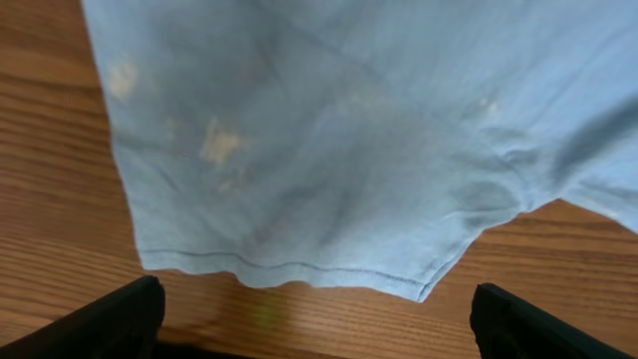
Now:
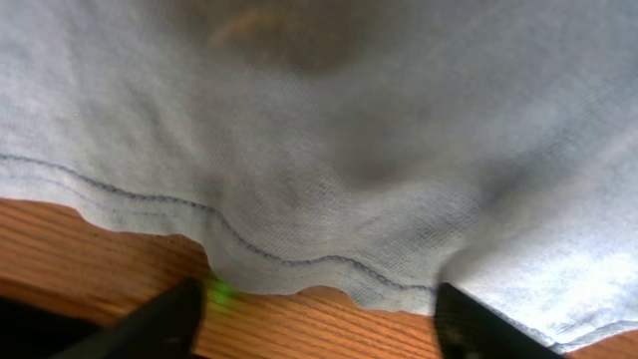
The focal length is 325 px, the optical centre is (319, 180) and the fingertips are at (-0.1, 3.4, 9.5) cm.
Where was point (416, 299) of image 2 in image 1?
[340, 276]
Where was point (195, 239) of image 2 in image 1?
[231, 271]
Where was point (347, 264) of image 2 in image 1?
[298, 265]
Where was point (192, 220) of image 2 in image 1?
[227, 261]
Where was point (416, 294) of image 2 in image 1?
[338, 274]
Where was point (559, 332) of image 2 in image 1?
[421, 278]
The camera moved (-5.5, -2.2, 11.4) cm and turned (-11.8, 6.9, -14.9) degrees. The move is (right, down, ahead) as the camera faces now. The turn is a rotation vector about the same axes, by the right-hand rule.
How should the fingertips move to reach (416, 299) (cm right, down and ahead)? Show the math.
In image 1: (340, 276)
Lens distortion: small
With the camera's turn undone = (340, 276) rotated by (11.8, -6.9, 14.9) degrees = (285, 204)
Parallax in x = 285 - 416 = -131 px
Pixels from centre = 285 - 319 = -34 px
Depth = (focal length * move right - pixels from centre * move ahead) / parallax = (325 * (-5.5) - (-34) * 11.4) / (-131) = (-1787.5 - (-387.6)) / (-131) = -1399.9 / (-131) = 10.7 cm
Right of the camera = (x - centre x) * depth / focal length = (416 - 319) * 10.7 / 325 = 3.2 cm
Down from the camera = (y - centre y) * depth / focal length = (299 - 180) * 10.7 / 325 = 3.9 cm
Offset = (right, down, depth) - fingertips = (3.2, 3.9, 10.7) - (-0.1, 3.4, 9.5) = (3.3, 0.5, 1.2) cm
Between the fingers? maybe
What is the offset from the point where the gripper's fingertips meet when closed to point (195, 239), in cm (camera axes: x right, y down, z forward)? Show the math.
In image 1: (231, 271)
Lens distortion: small
With the camera's turn undone = (231, 271) rotated by (11.8, -6.9, 14.9) degrees = (178, 174)
Parallax in y = 174 - 239 = -65 px
Pixels from centre = 174 - 180 = -6 px
Depth = (focal length * move down - pixels from centre * move ahead) / parallax = (325 * (-2.2) - (-6) * 11.4) / (-65) = (-715 - (-68.4)) / (-65) = -646.6 / (-65) = 9.9 cm
Right of the camera = (x - centre x) * depth / focal length = (195 - 319) * 9.9 / 325 = -3.8 cm
Down from the camera = (y - centre y) * depth / focal length = (239 - 180) * 9.9 / 325 = 1.8 cm
Offset = (right, down, depth) - fingertips = (-3.8, 1.8, 9.9) - (-0.1, 3.4, 9.5) = (-3.7, -1.6, 0.4) cm
Between the fingers? maybe
